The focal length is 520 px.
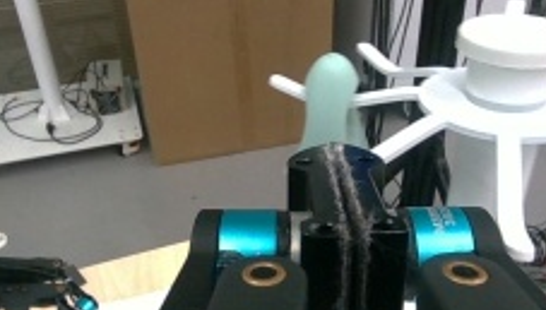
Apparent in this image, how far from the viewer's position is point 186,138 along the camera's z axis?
202.6 cm

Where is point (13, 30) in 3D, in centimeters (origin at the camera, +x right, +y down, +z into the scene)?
(-116.0, -55.8, 235.3)

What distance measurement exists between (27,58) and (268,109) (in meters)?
1.20

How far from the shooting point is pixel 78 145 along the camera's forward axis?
204.4 centimetres

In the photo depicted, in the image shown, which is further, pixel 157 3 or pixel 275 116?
pixel 275 116

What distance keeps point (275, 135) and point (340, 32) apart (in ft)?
2.05

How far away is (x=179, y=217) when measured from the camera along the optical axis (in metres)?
1.77

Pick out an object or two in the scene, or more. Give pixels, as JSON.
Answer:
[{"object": "whisk handle", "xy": [333, 87]}]

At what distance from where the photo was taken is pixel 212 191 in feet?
6.21

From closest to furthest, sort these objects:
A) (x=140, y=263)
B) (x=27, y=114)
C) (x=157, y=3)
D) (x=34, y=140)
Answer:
(x=140, y=263) → (x=157, y=3) → (x=34, y=140) → (x=27, y=114)

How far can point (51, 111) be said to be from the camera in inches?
85.65

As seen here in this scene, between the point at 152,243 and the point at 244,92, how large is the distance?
26.93 inches

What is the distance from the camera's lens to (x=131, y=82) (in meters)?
2.44

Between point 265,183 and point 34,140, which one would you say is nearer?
point 265,183

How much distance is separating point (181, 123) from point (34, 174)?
0.61 m

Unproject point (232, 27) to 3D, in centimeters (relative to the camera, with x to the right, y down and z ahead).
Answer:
(-14.3, -45.1, 186.8)

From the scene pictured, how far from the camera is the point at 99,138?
2086 mm

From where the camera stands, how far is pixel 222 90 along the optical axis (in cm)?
197.4
